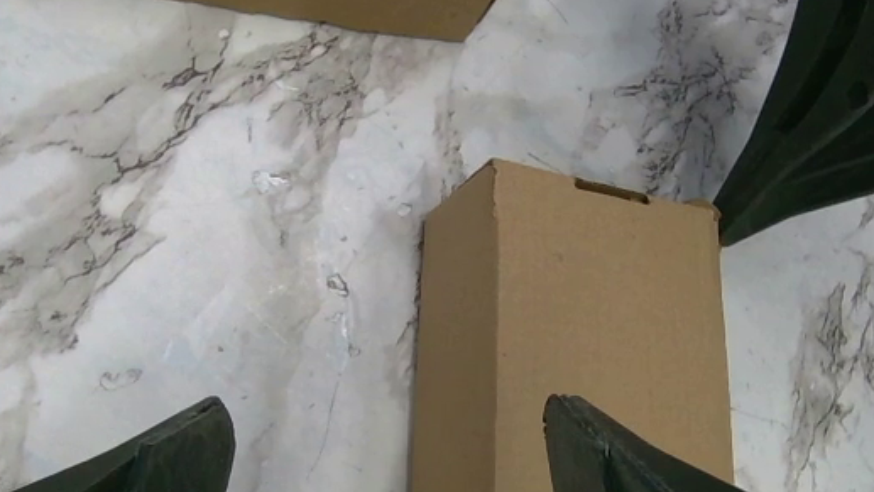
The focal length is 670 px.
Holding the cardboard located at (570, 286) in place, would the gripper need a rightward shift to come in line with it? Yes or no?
Yes.

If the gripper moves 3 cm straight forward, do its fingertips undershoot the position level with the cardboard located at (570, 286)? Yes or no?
Yes.

